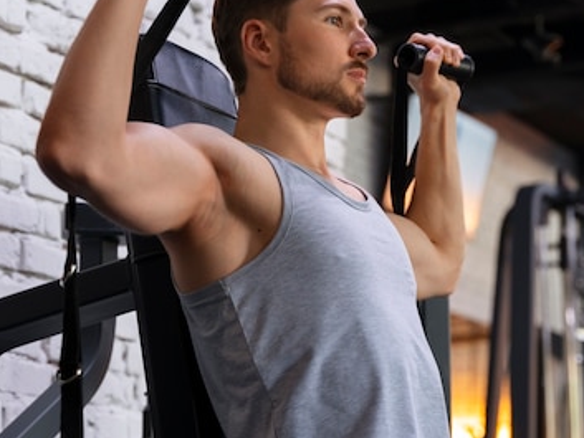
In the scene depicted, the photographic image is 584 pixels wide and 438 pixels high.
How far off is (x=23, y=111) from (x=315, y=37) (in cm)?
114

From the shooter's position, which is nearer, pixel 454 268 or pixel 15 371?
pixel 454 268

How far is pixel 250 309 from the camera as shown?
1.65 meters

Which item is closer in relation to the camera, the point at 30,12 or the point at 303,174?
the point at 303,174

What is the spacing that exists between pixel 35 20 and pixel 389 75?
5.94 m

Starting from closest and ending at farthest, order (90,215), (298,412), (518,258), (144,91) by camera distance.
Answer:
(298,412)
(144,91)
(90,215)
(518,258)

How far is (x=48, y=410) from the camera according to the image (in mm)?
2450

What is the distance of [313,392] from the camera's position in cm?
160

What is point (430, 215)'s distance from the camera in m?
2.09

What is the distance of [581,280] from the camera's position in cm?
590

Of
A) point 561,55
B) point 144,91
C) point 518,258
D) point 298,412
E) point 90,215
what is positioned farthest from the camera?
point 561,55

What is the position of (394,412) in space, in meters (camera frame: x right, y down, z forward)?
(0.11, 0.21, 1.61)

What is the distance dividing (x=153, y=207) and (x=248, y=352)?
22 centimetres

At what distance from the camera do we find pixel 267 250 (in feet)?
5.45

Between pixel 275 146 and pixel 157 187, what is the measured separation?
32 centimetres

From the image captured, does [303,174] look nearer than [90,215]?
Yes

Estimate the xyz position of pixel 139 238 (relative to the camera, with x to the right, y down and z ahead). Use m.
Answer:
(-0.19, 0.02, 1.82)

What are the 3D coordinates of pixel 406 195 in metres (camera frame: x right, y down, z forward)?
(0.16, -0.03, 2.09)

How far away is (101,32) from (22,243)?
54.3 inches

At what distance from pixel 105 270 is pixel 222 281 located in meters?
0.56

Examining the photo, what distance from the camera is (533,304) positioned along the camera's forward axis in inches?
206

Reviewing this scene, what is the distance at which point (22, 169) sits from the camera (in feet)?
9.24

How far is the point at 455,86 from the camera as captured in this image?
2.08 metres
